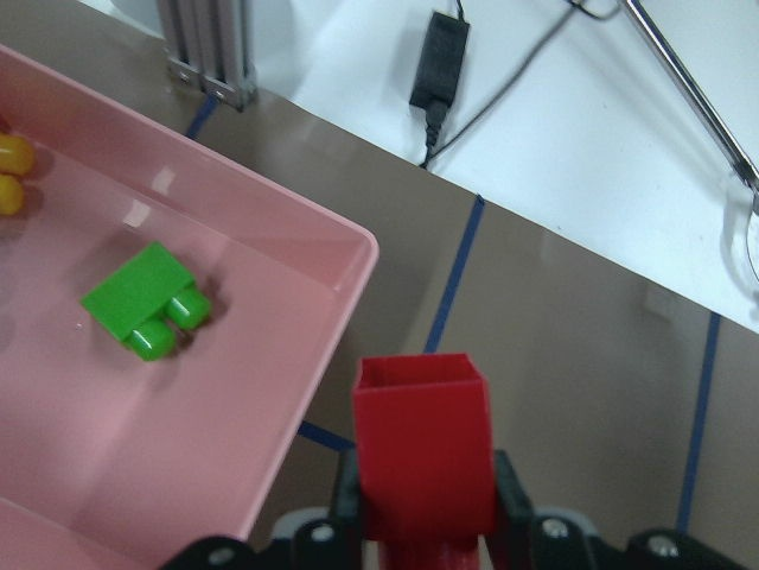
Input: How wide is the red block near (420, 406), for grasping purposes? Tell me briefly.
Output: Just about 3.0 centimetres.
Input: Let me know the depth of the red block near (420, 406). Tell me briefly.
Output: I'd say 12.3 centimetres.
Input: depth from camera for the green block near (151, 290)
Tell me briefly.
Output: Somewhere near 36.0 centimetres.
